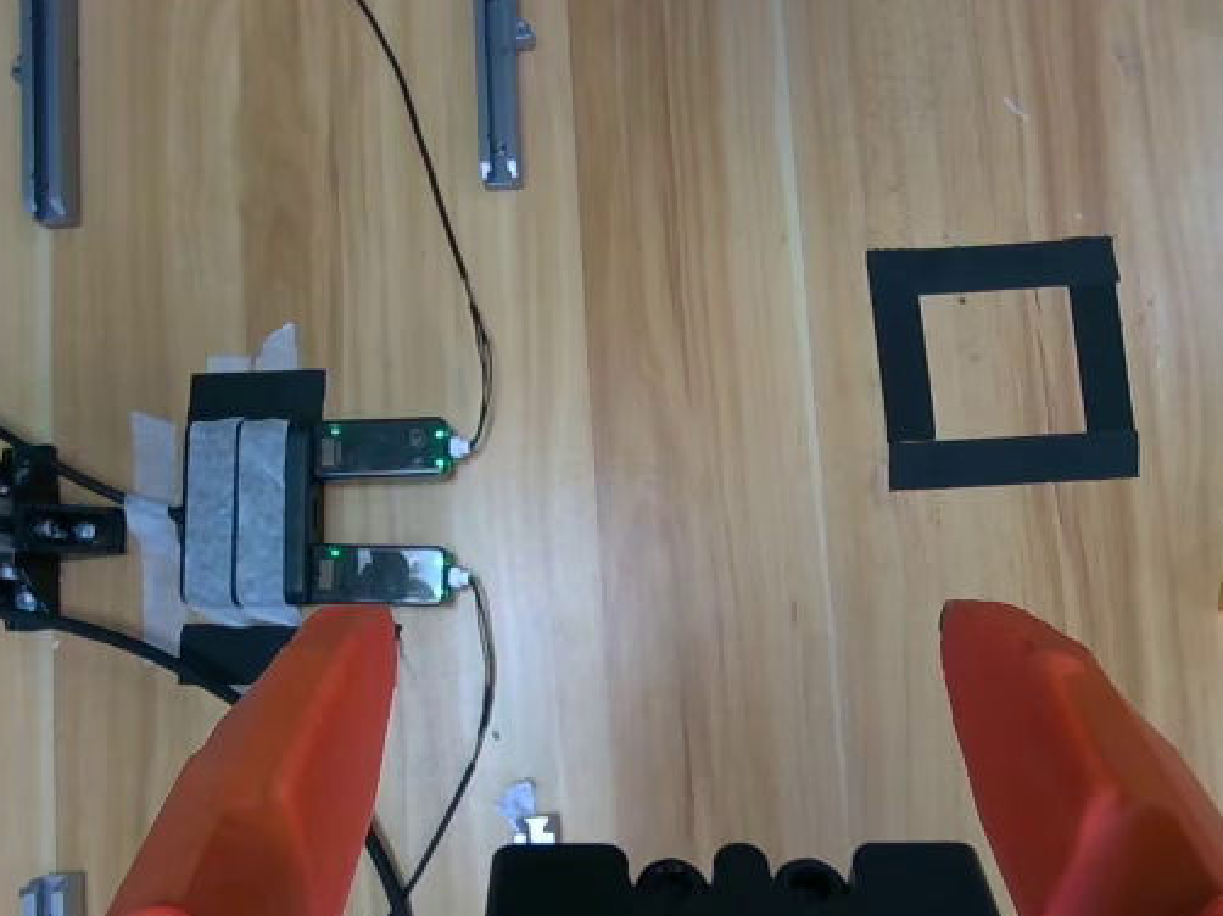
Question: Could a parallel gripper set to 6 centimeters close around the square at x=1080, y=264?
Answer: no

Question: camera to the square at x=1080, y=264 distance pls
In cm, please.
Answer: about 39.5 centimeters

